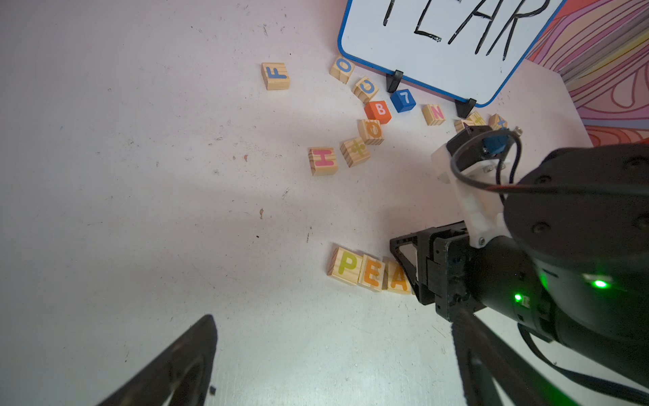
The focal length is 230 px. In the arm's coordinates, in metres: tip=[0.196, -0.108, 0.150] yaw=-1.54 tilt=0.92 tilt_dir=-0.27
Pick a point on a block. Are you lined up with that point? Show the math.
Block: pixel (273, 69)
Going straight down, the gripper lands at: (272, 312)
Gap right in the picture ~ -0.024 m
Gap up in the picture ~ 0.265 m
Picture right, in the arm's axes = (cos(yaw), sin(yaw)) = (cos(-1.54), sin(-1.54)) = (0.031, -1.000)
Picture up, in the arm's axes = (-sin(yaw), cos(yaw)) = (1.000, 0.031)
Move = gap right * picture right + gap up * picture up = -0.024 * (0.031, -1.000) + 0.265 * (1.000, 0.031) = (0.264, 0.032) m
Target = tip + move = (0.196, -0.108) + (0.264, 0.032) = (0.460, -0.076) m
Distance to move = sqrt(0.264**2 + 0.032**2) = 0.266 m
Lined up (within 0.02 m)? 0.266 >= 0.02, so no
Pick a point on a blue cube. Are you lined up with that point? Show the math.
Blue cube: pixel (402, 99)
Going straight down, the gripper lands at: (272, 312)
Gap right in the picture ~ 0.173 m
Gap up in the picture ~ 0.281 m
Picture right, in the arm's axes = (cos(yaw), sin(yaw)) = (cos(-1.54), sin(-1.54)) = (0.031, -1.000)
Picture up, in the arm's axes = (-sin(yaw), cos(yaw)) = (1.000, 0.031)
Move = gap right * picture right + gap up * picture up = 0.173 * (0.031, -1.000) + 0.281 * (1.000, 0.031) = (0.286, -0.164) m
Target = tip + move = (0.196, -0.108) + (0.286, -0.164) = (0.482, -0.272) m
Distance to move = sqrt(0.286**2 + (-0.164)**2) = 0.330 m
Lined up (within 0.02 m)? 0.330 >= 0.02, so no
